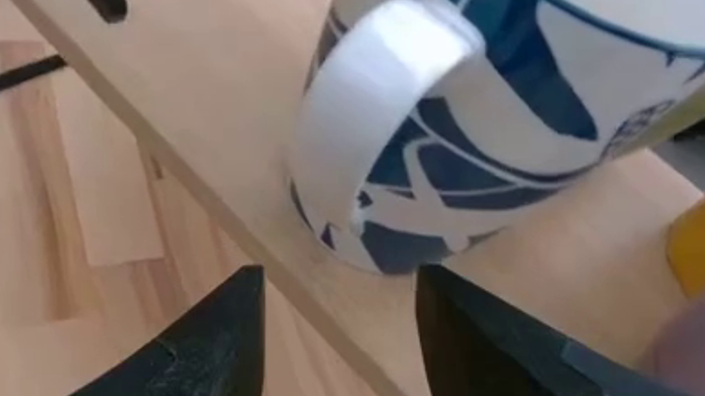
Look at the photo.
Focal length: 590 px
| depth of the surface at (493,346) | 8 centimeters. |
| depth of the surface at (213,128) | 20 centimeters. |
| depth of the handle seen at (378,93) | 11 centimeters. |
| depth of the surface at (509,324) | 8 centimeters. |
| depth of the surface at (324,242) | 19 centimeters. |
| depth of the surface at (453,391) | 9 centimeters. |
